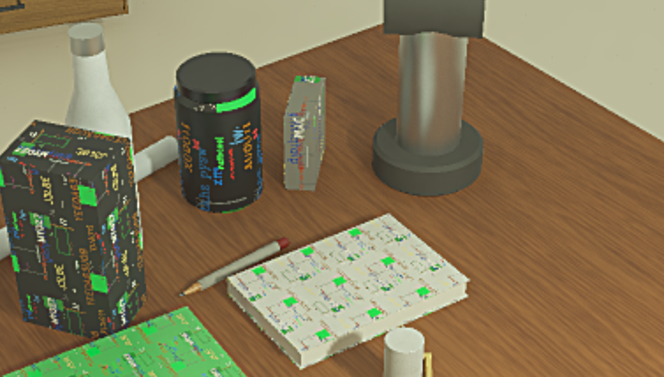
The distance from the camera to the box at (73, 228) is 1.10 m.
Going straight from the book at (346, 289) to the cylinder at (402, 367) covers 0.14 m.
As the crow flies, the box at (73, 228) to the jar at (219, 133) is 0.21 m.
